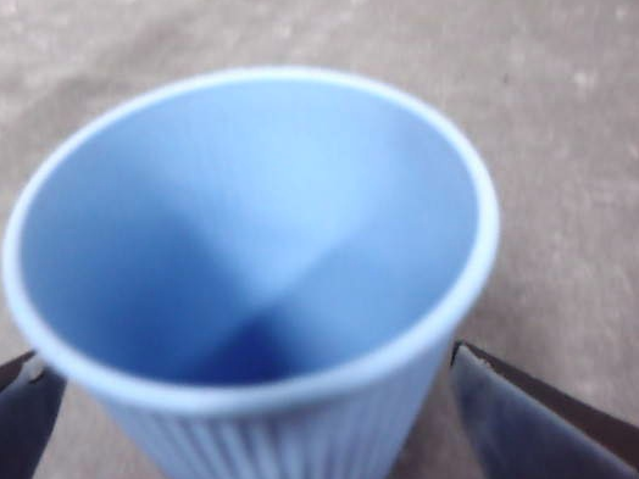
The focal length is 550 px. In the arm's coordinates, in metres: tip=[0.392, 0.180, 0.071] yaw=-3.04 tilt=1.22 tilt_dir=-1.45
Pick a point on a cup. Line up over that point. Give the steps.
Cup: at (250, 257)
Where the gripper would land: (271, 461)
Error right in the picture: about -0.003 m
Error up in the picture: about 0.027 m
Picture right, in the arm's axes = (cos(yaw), sin(yaw)) = (cos(-3.04), sin(-3.04)) = (-0.995, -0.101)
Picture up, in the arm's axes = (-sin(yaw), cos(yaw)) = (0.101, -0.995)
Move = error right * picture right + error up * picture up = -0.003 * (-0.995, -0.101) + 0.027 * (0.101, -0.995) = (0.006, -0.027) m
Goal = tip + move = (0.392, 0.180) + (0.006, -0.027) = (0.398, 0.153) m
Distance to move = sqrt(0.006^2 + (-0.027)^2) = 0.028 m
Lined up to begin with (within 0.02 m)? 0.028 >= 0.02, so no
